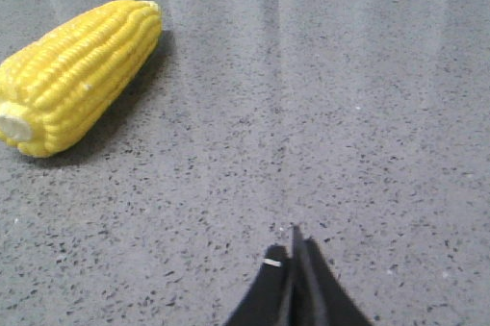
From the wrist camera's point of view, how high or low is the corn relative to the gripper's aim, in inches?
up: 0.7 inches
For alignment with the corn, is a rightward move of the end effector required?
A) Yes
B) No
B)
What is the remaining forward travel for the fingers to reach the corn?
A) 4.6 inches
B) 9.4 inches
A)
